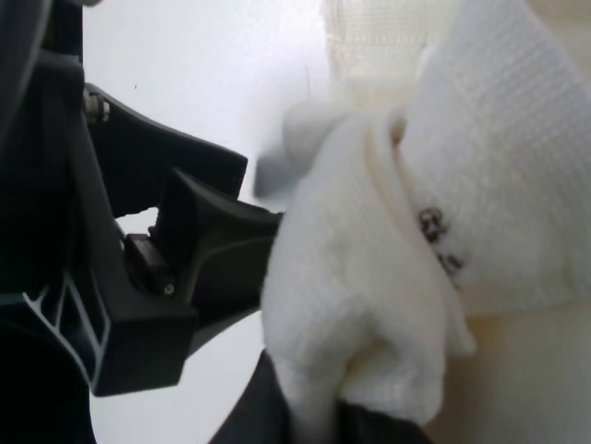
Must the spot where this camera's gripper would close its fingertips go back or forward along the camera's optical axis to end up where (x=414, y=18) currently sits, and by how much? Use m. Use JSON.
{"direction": "forward", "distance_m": 0.044}

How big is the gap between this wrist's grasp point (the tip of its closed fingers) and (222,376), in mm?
190

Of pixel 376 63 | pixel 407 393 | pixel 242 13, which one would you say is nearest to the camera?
pixel 407 393

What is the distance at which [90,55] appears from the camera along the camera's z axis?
1.379 ft

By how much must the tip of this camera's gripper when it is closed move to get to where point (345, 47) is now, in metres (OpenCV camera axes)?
(0.014, -0.089, 0.069)

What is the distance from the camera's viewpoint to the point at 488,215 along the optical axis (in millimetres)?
105

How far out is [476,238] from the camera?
10.6 cm

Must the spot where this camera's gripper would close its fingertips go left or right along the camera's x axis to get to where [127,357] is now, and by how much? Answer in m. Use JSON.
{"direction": "left", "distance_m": 0.036}

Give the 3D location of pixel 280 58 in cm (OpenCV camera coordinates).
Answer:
(-0.7, -6.5, 22.1)

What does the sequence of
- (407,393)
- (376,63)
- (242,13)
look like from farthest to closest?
(242,13), (376,63), (407,393)

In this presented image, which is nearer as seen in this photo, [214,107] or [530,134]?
[530,134]

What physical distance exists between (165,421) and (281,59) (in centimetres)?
26.3

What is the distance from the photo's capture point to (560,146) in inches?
4.05

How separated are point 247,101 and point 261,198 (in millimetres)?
43

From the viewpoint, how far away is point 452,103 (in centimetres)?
10.4

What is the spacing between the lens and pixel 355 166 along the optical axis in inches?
4.05

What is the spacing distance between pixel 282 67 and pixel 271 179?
4.5 centimetres

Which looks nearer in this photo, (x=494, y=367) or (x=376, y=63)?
(x=494, y=367)

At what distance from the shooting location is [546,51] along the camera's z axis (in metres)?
0.102

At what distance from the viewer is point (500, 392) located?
11.1 cm

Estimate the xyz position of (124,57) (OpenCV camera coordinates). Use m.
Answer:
(-0.110, -0.106, 0.362)

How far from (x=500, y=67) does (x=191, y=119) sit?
0.212 meters

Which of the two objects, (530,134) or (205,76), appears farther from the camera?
(205,76)

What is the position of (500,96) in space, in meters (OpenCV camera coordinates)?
(0.037, -0.023, 0.102)

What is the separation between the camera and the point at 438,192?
10.6cm

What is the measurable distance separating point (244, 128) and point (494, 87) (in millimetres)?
160

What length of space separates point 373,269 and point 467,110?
0.114ft
